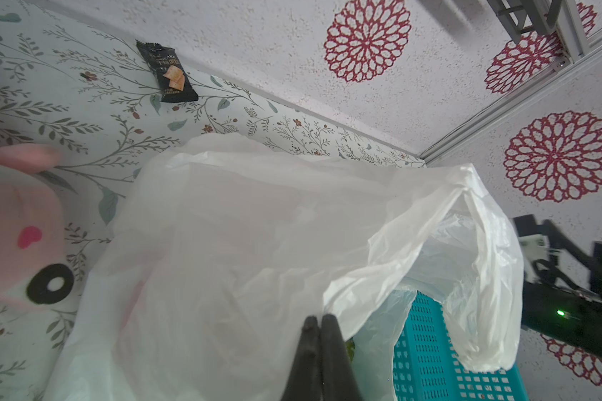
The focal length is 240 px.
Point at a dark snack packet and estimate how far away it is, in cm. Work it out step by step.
Pixel: (160, 57)
Endpoints: (155, 43), (181, 102)
Span in pixels = √((181 − 155)² + (102 − 43)²) = 64 px
Physical span ≈ 8.8 cm
Distance from the camera = focal length × physical span ÷ span in pixels = 240 × 8.8 ÷ 64 = 33.0 cm
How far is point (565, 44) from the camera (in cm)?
51.4
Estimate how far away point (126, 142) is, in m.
0.293
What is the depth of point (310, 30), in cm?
42.8
